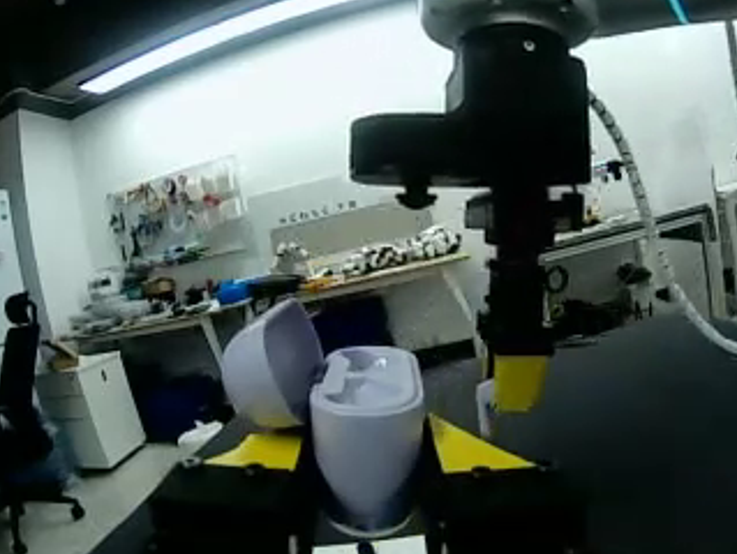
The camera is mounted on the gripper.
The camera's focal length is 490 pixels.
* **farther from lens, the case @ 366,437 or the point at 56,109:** the point at 56,109
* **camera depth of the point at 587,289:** 2.91 metres
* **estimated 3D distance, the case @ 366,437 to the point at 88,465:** 2.94 metres
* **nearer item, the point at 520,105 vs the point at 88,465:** the point at 520,105
